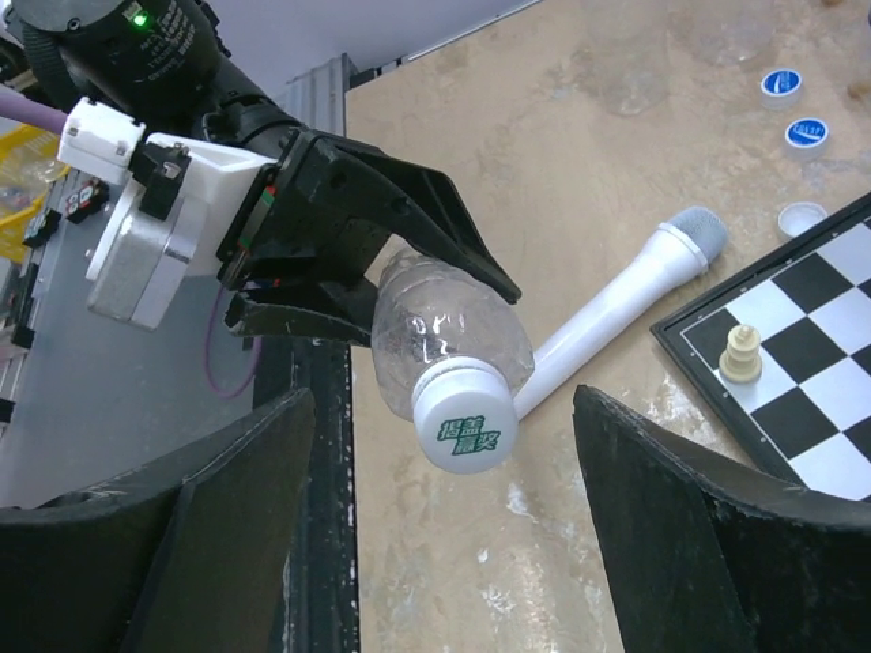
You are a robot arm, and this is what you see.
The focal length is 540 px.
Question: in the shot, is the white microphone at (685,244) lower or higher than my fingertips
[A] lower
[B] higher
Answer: B

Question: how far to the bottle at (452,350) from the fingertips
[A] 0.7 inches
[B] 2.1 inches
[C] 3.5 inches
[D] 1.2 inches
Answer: D

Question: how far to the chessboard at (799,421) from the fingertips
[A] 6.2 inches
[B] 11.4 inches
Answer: B

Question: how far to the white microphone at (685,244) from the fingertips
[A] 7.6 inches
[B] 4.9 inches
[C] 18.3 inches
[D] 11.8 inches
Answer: D

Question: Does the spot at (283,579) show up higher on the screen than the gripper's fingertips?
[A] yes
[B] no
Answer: B

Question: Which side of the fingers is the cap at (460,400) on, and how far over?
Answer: Right 0.2 inches

